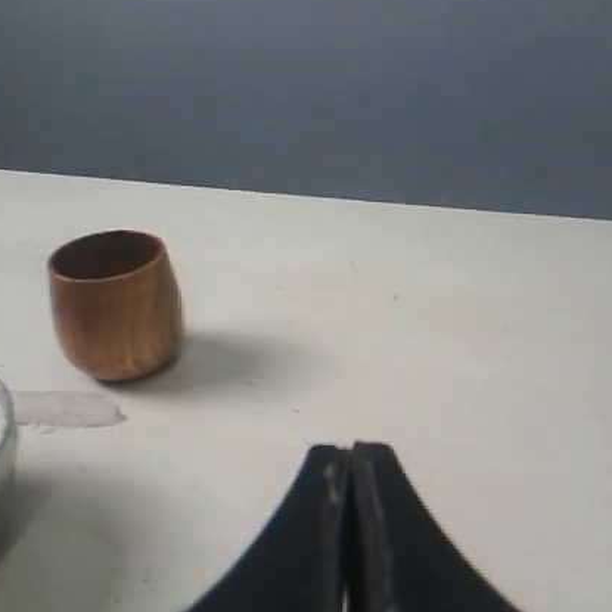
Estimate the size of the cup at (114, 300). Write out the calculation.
Real size ≈ 9.5 cm
Endpoints: (101, 232), (131, 379)
Size in pixels = √((131 - 101)² + (379 - 232)²) = 150 px
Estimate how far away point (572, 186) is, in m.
0.834
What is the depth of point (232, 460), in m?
0.391
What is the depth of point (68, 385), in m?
0.448
